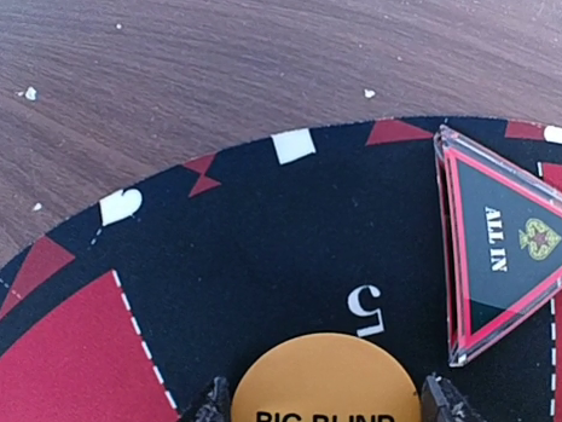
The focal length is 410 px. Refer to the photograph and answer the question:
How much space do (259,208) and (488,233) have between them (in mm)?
66

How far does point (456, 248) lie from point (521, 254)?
2.0cm

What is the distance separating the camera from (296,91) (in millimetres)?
136

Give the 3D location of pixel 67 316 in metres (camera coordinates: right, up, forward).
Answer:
(-0.066, -0.033, 0.112)

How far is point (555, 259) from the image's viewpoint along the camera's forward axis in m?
0.100

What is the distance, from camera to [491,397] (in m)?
0.094

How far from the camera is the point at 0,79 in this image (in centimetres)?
15.4

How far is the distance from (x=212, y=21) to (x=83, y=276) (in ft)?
0.354

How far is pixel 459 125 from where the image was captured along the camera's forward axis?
0.124m

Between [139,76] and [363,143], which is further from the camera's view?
[139,76]

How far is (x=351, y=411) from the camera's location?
9.1 centimetres

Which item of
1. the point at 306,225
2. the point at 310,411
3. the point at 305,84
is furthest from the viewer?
the point at 305,84

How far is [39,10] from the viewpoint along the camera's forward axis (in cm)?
17.0

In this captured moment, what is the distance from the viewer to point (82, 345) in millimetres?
108

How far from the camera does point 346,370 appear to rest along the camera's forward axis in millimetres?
95

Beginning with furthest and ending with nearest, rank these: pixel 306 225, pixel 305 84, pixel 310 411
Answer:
pixel 305 84
pixel 306 225
pixel 310 411

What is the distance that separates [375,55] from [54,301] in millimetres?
138

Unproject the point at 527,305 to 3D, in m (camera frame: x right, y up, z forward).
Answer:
(0.068, -0.028, 0.098)

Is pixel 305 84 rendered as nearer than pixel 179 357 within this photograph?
No

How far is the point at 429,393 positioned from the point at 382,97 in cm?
9.5

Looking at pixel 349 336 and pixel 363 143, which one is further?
pixel 363 143

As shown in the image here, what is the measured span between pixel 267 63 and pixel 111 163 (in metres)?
0.065

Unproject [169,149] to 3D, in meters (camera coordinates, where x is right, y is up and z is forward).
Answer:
(-0.037, 0.020, 0.132)
